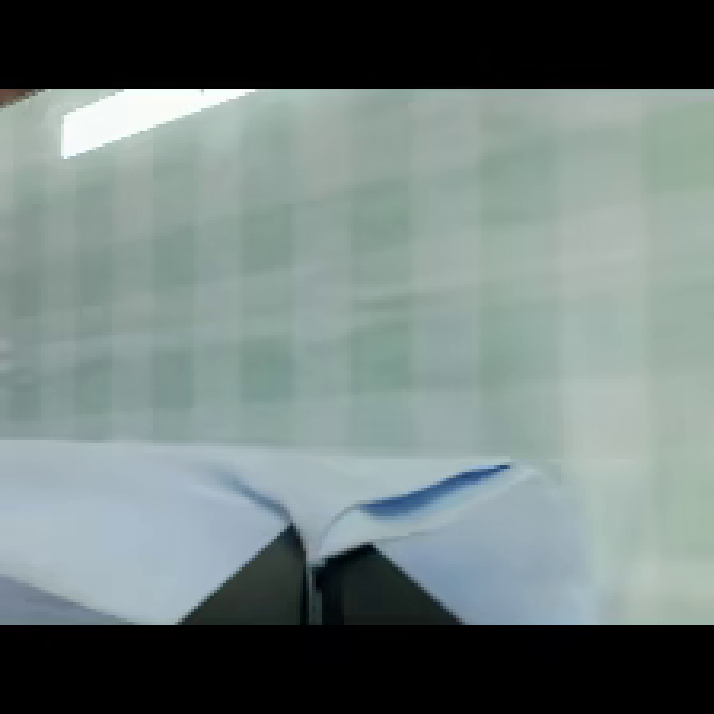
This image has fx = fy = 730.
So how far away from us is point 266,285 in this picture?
0.47m

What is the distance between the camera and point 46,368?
0.57m

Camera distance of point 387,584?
0.15m

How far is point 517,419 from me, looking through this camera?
0.38m

